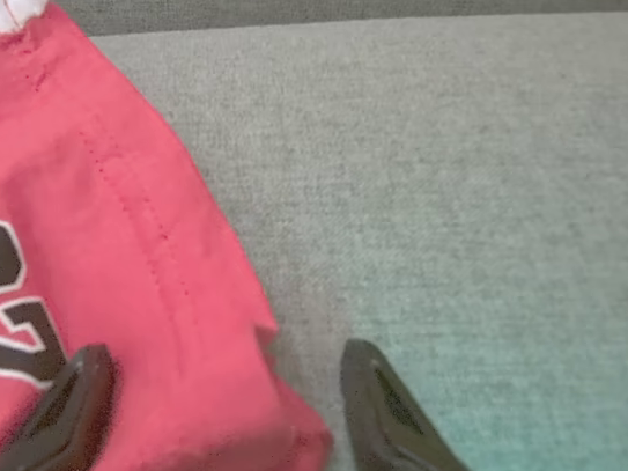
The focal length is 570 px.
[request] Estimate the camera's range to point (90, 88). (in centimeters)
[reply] approximately 13.1 cm
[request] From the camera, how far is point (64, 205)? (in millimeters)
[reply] approximately 113 mm
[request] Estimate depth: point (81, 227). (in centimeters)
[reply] approximately 11.1 cm
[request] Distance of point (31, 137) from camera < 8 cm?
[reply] no
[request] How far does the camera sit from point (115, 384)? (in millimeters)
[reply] approximately 92 mm
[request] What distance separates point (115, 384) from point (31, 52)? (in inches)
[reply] approximately 3.5 in
